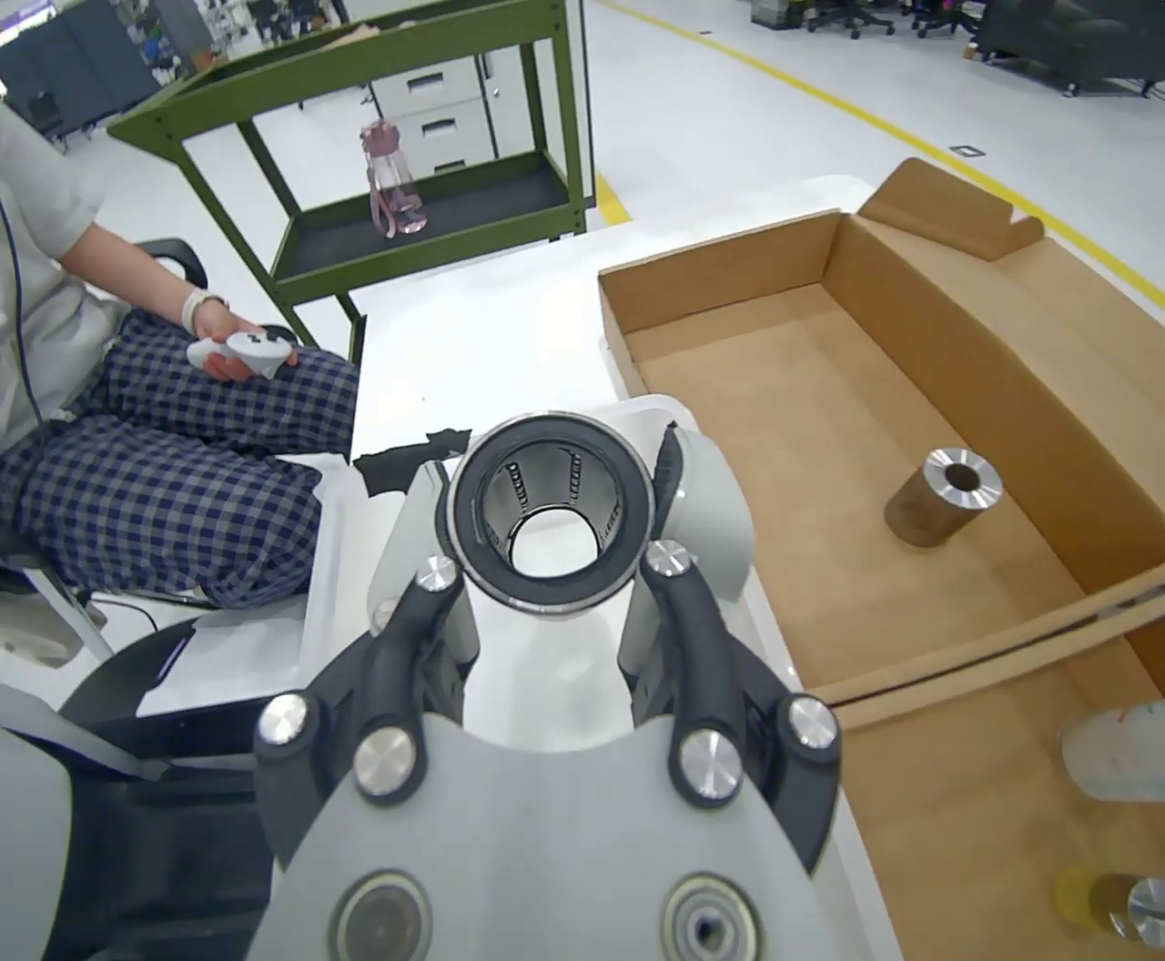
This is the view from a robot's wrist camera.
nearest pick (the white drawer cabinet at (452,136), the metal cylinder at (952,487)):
the metal cylinder
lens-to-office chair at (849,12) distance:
2906 mm
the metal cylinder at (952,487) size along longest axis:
61 mm
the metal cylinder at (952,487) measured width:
36 mm
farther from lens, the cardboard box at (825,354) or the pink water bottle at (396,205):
the pink water bottle
